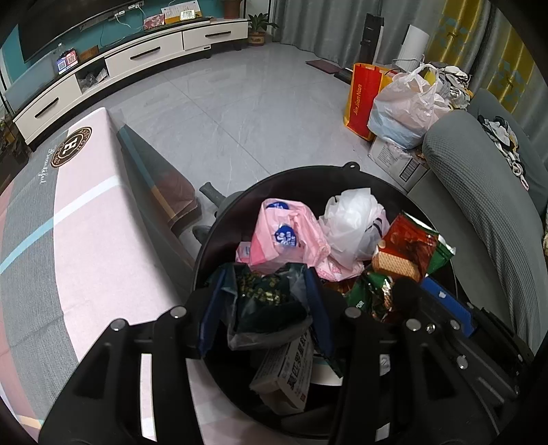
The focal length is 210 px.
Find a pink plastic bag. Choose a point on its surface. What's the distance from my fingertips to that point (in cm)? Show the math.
Where the fingertips would meet: pixel (265, 275), depth: about 13.1 cm
Pink plastic bag: pixel (288, 233), depth: about 16.3 cm
Ahead = object depth - fingertip depth = 16.3 - 13.1 = 3.2 cm
Right of the fingertips: about 1.8 cm
Down from the fingertips: about -2.4 cm
Distance = sqrt(ahead^2 + right^2 + down^2) = sqrt(3.2^2 + 1.8^2 + (-2.4)^2) = 4.4 cm
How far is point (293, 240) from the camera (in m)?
0.162
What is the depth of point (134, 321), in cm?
11.1
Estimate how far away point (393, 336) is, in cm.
6.3
